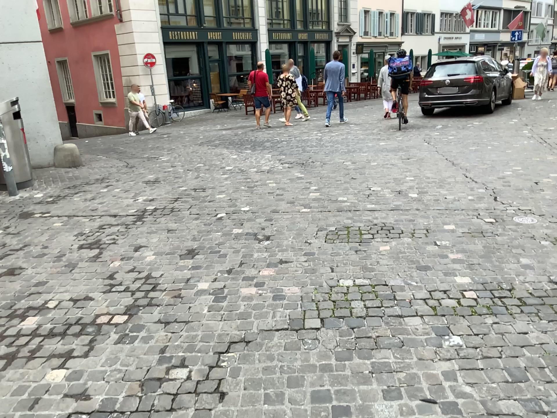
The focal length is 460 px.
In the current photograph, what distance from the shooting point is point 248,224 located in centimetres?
444

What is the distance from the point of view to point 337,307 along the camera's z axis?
2846 mm

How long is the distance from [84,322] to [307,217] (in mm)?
2287

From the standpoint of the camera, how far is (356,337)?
99.3 inches

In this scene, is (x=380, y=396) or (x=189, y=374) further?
(x=189, y=374)

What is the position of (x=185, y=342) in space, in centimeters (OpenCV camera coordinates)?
(-50, 75, 262)

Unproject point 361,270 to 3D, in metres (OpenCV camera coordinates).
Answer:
(0.63, 0.44, 3.32)

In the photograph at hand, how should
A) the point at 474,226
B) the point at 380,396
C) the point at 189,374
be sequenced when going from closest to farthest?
the point at 380,396 < the point at 189,374 < the point at 474,226

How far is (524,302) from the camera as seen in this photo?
2.71 meters

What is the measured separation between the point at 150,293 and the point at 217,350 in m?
0.91

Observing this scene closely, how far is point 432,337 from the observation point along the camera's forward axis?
246 centimetres

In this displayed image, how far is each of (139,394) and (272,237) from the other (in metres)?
2.06

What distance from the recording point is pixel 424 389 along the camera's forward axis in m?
2.08

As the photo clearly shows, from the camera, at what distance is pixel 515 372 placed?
7.06 ft

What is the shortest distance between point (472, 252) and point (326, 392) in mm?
1889

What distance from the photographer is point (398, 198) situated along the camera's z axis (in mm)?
4938

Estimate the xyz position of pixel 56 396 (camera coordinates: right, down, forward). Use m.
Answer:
(-1.07, 0.92, 2.27)

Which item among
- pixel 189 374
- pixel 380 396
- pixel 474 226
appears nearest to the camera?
pixel 380 396

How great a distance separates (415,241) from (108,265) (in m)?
2.48

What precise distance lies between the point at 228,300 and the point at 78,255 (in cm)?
172

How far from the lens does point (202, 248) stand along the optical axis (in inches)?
155

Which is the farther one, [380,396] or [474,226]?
[474,226]
